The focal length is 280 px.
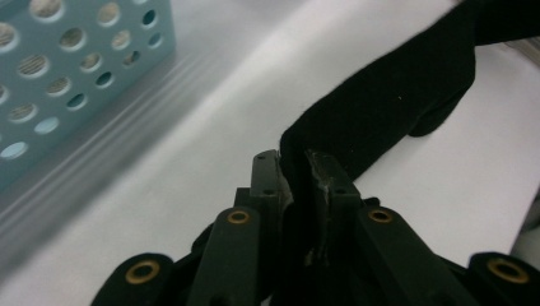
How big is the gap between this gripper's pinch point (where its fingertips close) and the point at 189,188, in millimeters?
59

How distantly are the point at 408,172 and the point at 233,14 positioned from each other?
14.2 cm

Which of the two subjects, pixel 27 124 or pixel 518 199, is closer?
pixel 27 124

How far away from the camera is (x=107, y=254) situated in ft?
0.42

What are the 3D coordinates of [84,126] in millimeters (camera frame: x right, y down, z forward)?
(-93, -13, 137)

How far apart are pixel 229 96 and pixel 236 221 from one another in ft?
0.33

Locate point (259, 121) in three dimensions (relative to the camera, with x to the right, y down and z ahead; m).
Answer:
(-0.006, -0.018, 0.155)

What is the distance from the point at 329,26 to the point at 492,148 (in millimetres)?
134

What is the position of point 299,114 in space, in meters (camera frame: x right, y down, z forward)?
(0.017, -0.023, 0.161)

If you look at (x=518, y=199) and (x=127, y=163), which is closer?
(x=127, y=163)

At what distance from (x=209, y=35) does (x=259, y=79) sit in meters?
0.04

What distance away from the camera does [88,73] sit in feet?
0.36

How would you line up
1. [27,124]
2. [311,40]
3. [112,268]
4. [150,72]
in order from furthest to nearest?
1. [311,40]
2. [150,72]
3. [112,268]
4. [27,124]

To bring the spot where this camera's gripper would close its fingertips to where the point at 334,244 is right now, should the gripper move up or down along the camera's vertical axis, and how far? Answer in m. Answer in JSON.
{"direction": "down", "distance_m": 0.018}

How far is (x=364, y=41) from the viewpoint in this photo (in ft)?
0.59

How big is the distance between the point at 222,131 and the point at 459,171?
149 millimetres

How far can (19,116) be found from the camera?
0.10 metres

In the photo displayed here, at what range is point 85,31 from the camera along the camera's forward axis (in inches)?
3.71

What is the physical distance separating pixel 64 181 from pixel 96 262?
0.04 metres

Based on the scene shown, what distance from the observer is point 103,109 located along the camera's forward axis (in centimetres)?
13.9

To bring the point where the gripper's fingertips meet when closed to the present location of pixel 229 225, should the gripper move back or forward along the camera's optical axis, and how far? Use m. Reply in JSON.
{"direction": "back", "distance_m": 0.046}

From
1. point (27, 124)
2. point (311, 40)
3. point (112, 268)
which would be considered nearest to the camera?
point (27, 124)

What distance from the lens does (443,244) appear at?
6.32 inches

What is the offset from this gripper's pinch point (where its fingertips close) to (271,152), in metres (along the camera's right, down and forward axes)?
(-0.009, -0.008, 0.001)

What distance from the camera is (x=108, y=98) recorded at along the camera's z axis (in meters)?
0.14

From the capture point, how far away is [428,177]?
16.8cm

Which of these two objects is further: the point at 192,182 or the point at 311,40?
the point at 311,40
